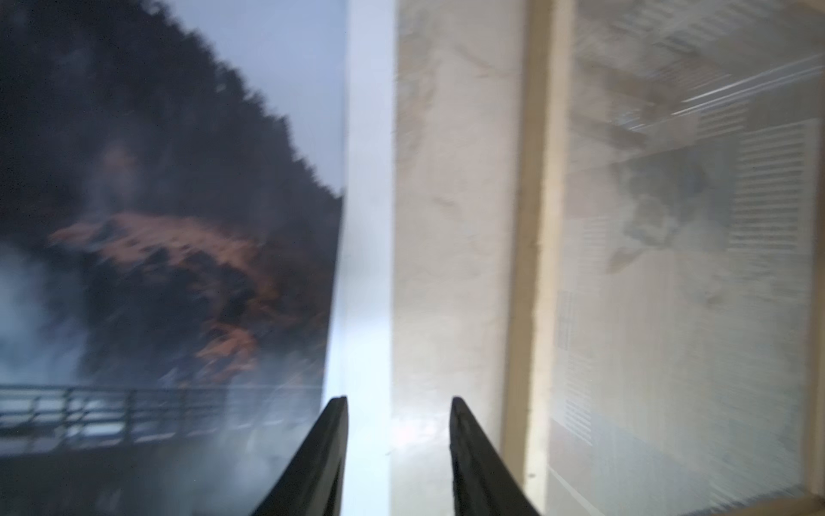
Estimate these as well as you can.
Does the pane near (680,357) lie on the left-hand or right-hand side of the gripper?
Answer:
Right, I think.
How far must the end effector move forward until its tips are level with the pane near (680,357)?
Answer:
About 9.5 cm.
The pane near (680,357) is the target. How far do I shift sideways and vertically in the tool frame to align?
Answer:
It's 21.4 cm to the right and 7.6 cm down in the gripper's frame.
